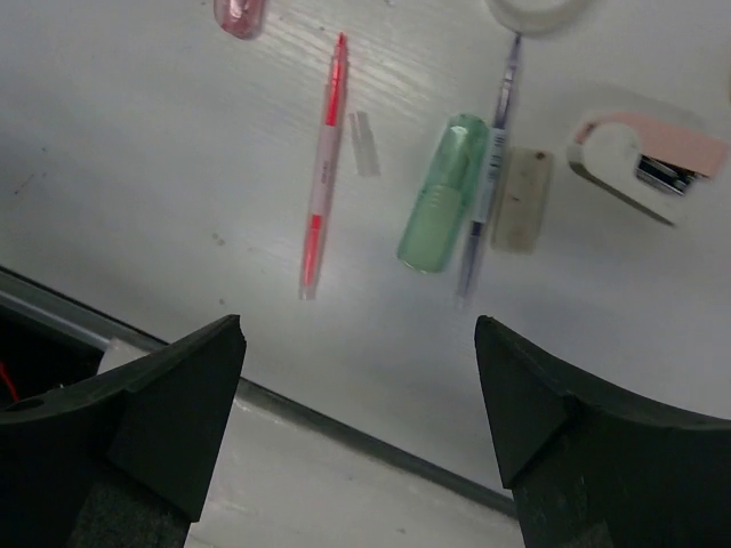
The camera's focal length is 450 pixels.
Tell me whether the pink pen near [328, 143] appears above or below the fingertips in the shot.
above
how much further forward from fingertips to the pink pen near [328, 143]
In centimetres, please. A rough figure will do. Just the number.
13
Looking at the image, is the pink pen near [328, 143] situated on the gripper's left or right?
left
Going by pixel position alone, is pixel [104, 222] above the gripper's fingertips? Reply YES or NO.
YES
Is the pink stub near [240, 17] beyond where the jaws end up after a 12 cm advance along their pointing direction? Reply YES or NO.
YES
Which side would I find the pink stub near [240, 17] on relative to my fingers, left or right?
left
